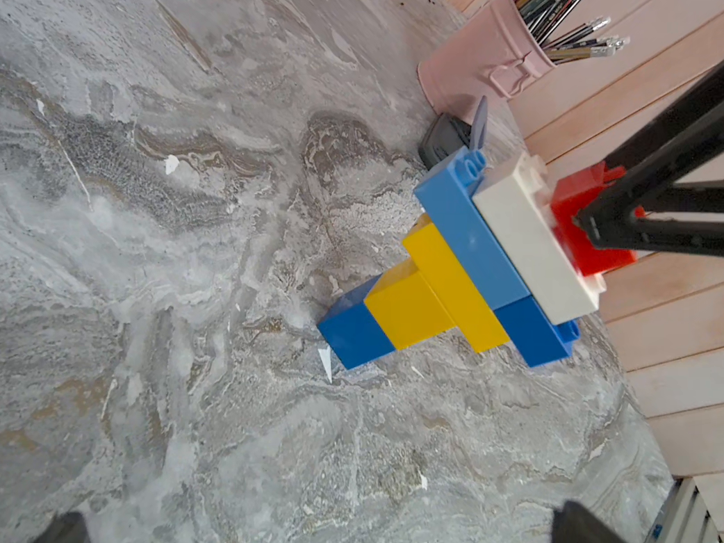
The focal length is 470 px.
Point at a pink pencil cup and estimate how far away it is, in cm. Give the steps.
Position in the image: (488, 63)
Endpoints: (457, 31), (506, 100)
Span in pixels = √((506 - 457)² + (100 - 31)²) = 85 px
Actual span ≈ 8.3 cm
Depth = focal length × actual span / span in pixels = 470 × 8.3 / 85 = 45.9 cm
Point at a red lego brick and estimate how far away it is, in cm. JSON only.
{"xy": [577, 188], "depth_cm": 18.3}
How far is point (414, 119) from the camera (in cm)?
46.2
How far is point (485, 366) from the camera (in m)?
0.37
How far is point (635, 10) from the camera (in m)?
0.65
